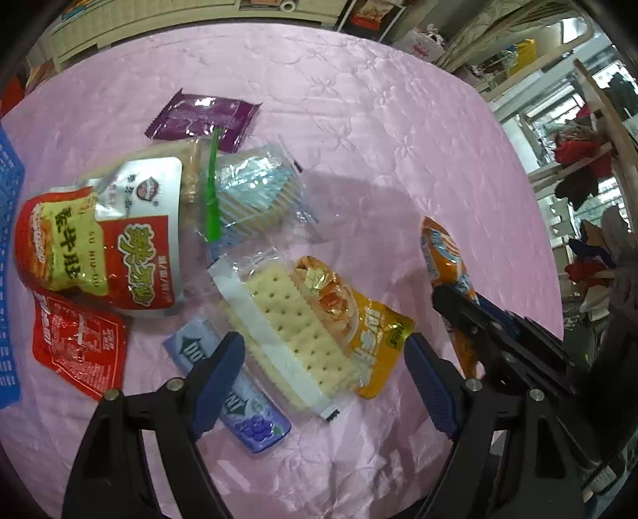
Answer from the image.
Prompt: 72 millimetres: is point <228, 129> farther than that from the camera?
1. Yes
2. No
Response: 1.

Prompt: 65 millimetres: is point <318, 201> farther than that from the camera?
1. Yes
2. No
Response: 1.

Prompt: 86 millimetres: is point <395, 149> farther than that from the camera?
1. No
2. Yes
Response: 2.

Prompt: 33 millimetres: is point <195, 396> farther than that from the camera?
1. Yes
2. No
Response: 1.

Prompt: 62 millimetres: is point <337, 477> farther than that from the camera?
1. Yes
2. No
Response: 1.

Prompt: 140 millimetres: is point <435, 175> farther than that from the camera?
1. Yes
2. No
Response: 1.

